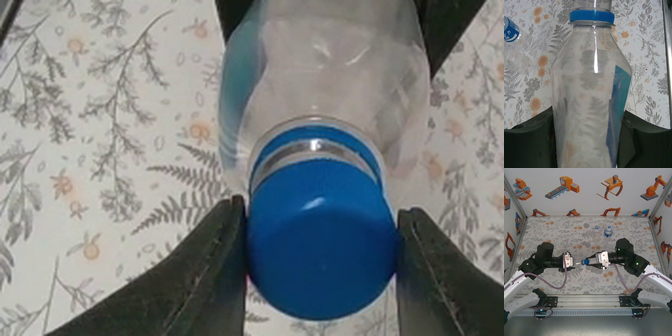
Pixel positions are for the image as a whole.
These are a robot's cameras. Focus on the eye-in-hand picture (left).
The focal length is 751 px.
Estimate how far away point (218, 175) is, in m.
0.488
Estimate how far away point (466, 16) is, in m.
0.215
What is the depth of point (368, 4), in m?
0.197
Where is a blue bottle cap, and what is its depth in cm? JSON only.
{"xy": [320, 237], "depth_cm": 13.8}
